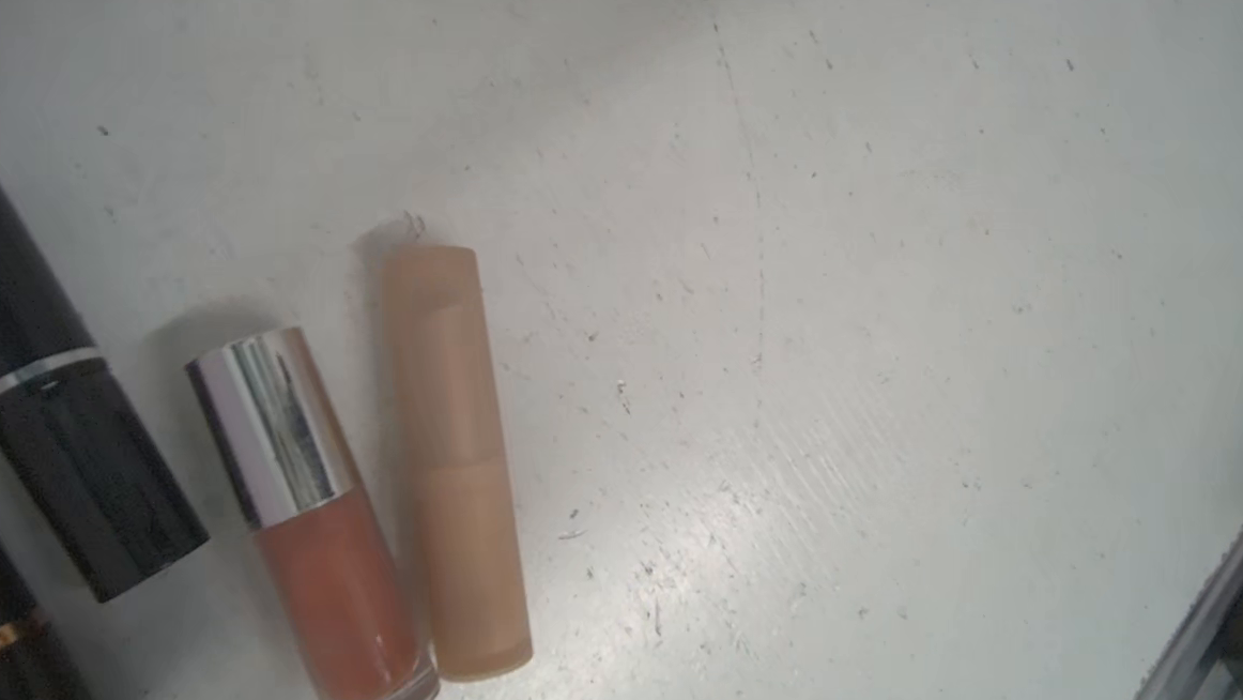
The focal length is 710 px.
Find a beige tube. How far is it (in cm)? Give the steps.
Location: (461, 495)
Opposite edges: (407, 467), (504, 454)
Span in the image = √((504 - 407)² + (467 - 454)²) = 98 px
Real span ≈ 2.1 cm
Distance = focal length · real span / span in the image = 710 · 2.1 / 98 = 15.2 cm
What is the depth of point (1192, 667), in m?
0.259
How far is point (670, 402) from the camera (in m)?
0.188
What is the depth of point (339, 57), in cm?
16.1
